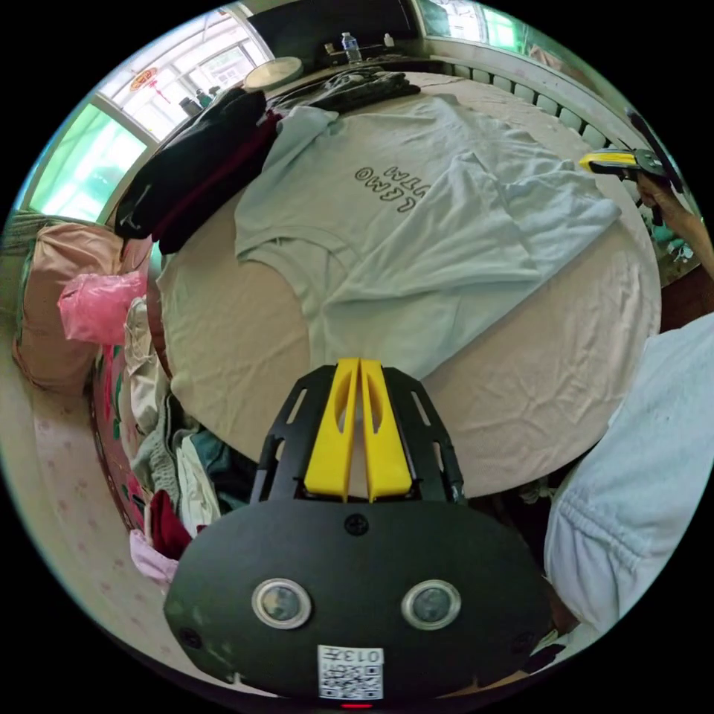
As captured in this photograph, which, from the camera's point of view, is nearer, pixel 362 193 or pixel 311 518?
pixel 311 518

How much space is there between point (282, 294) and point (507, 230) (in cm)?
25.4

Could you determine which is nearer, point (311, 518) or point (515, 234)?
point (311, 518)

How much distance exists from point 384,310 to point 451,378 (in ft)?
0.277

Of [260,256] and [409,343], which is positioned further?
[260,256]

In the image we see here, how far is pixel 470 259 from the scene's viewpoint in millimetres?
169

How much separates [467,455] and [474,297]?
14.1 centimetres

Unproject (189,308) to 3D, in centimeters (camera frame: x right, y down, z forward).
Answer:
(-26.4, -8.2, 25.0)

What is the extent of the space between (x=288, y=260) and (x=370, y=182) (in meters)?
0.144

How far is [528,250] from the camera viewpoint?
157 millimetres

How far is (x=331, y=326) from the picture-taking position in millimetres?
195

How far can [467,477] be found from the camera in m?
0.157

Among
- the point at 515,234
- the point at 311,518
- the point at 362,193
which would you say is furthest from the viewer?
the point at 362,193

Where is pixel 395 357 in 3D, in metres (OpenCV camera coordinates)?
(0.029, -0.004, 0.179)

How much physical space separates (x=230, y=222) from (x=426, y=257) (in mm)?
311

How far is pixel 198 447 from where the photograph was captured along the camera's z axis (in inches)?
8.88

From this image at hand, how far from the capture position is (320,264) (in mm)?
203

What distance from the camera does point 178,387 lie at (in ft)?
0.772

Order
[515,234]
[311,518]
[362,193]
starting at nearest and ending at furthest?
1. [311,518]
2. [515,234]
3. [362,193]

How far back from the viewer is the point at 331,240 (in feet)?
0.666

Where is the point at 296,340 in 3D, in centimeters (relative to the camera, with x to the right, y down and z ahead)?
(-6.5, -2.2, 20.3)

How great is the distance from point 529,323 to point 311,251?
23.5 centimetres

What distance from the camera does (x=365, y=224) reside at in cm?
19.7
